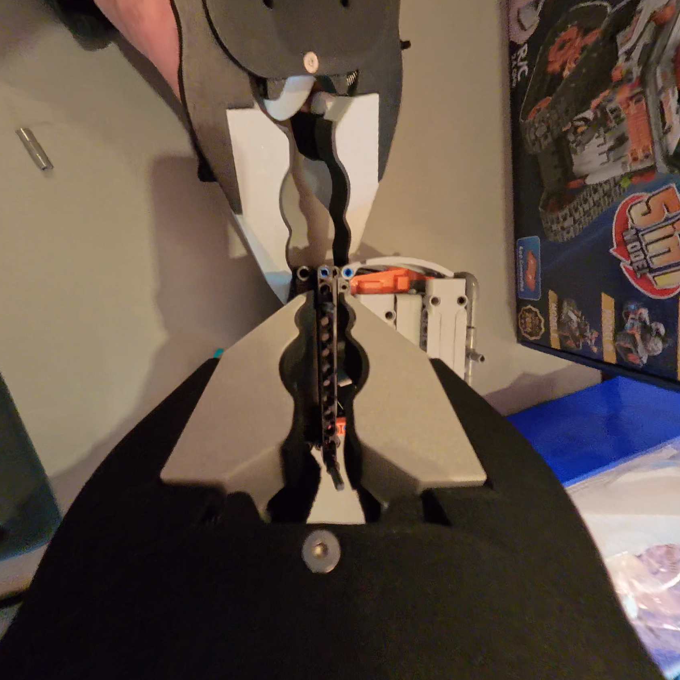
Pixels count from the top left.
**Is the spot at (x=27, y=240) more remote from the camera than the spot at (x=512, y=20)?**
nope

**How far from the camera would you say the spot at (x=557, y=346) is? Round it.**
approx. 27 cm

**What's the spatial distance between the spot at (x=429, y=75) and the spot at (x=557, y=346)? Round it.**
approx. 24 cm

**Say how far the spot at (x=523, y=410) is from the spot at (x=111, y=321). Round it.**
approx. 37 cm

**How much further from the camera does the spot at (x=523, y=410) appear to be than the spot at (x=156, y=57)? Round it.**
approx. 20 cm

